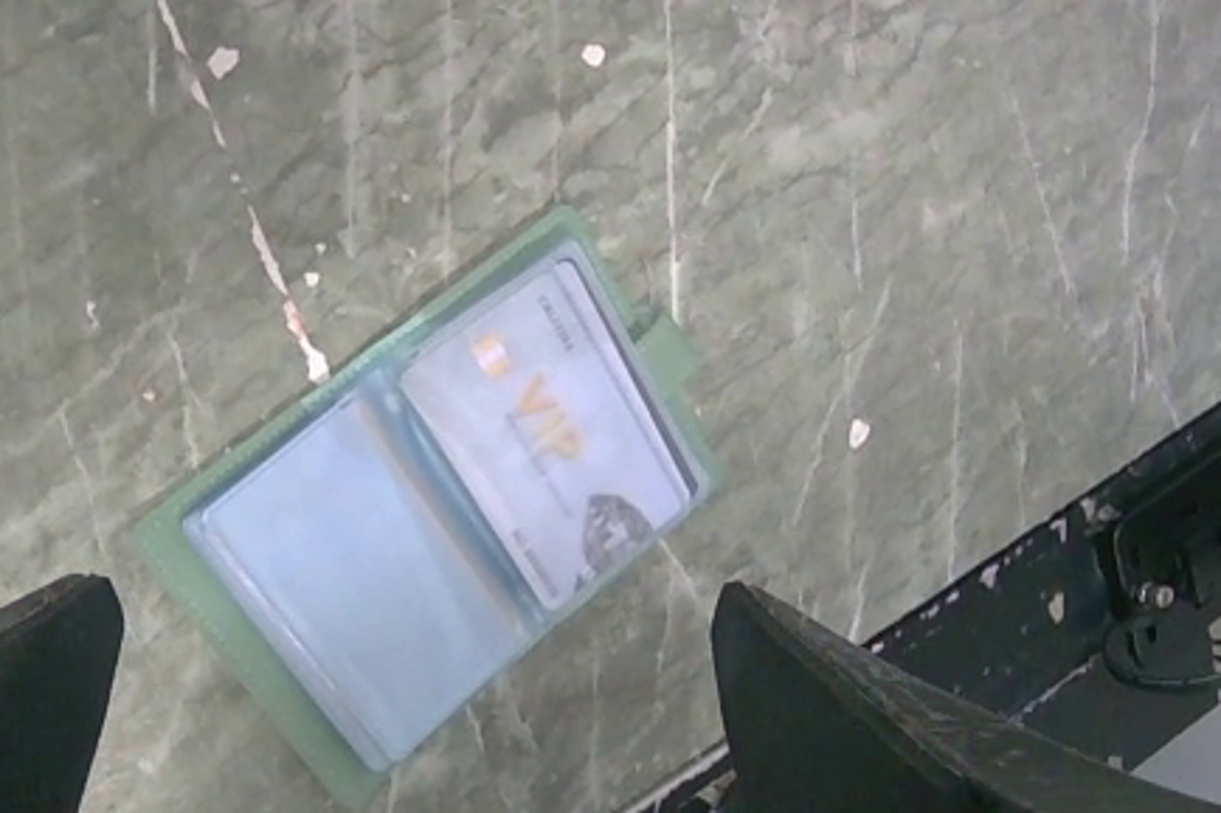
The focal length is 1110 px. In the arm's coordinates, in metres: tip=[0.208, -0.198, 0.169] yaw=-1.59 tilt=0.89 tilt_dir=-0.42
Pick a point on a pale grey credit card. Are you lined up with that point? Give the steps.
Pale grey credit card: at (530, 400)
Spot straight below the gripper: (219, 505)
Offset right in the image ~ 0.089 m
Offset up in the image ~ 0.027 m
Image right, in the arm's axes = (cos(yaw), sin(yaw)) = (cos(-1.59), sin(-1.59)) = (-0.019, -1.000)
Image up, in the arm's axes = (-sin(yaw), cos(yaw)) = (1.000, -0.019)
Move = offset right * image right + offset up * image up = 0.089 * (-0.019, -1.000) + 0.027 * (1.000, -0.019) = (0.025, -0.090) m
New position = tip + move = (0.208, -0.198) + (0.025, -0.090) = (0.233, -0.288) m
Distance to move = sqrt(0.025**2 + (-0.090)**2) = 0.093 m
Lined up (within 0.02 m)? 0.093 >= 0.02, so no
